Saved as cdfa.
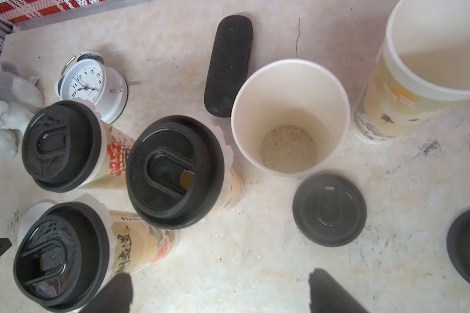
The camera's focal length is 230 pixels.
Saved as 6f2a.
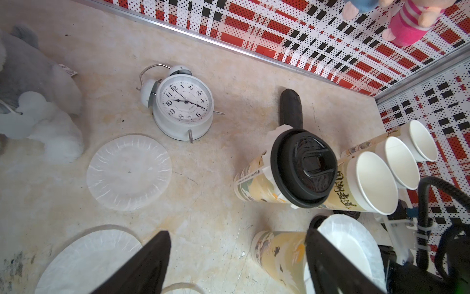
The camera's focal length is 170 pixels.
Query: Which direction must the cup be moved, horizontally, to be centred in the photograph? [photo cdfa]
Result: Left.
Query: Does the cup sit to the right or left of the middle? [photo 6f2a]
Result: Right.
